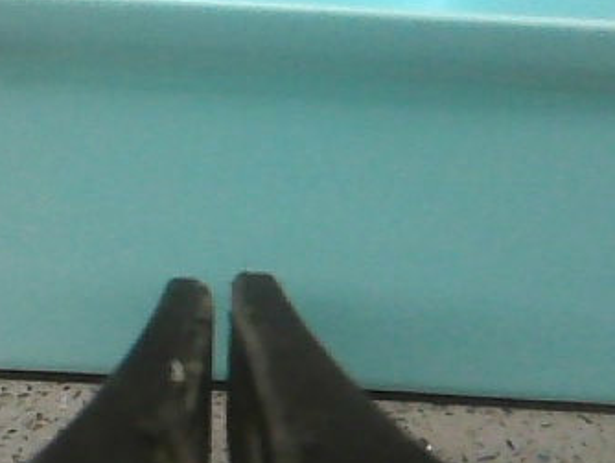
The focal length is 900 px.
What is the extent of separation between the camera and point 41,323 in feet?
0.708

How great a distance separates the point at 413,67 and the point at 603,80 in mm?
37

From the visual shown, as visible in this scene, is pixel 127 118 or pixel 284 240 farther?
pixel 284 240

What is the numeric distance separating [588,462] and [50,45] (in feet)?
0.517

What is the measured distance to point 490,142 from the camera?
193 millimetres

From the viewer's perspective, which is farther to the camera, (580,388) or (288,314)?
(580,388)

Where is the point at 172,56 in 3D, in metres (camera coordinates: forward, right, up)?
(0.177, -0.027, 0.035)

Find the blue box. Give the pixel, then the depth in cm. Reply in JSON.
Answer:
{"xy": [236, 165], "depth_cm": 19.3}

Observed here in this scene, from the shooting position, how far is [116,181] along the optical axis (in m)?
0.193

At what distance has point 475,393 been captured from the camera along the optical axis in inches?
9.32

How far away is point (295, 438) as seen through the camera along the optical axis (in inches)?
3.04

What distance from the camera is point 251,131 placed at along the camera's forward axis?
0.188m

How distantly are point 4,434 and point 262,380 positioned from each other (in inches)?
5.70

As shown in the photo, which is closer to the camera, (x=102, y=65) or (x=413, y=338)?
(x=102, y=65)

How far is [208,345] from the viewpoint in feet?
0.313

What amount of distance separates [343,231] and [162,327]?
0.111 meters

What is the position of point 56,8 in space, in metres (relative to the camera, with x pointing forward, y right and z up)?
(0.169, -0.049, 0.043)

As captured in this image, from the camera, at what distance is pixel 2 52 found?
17.4cm
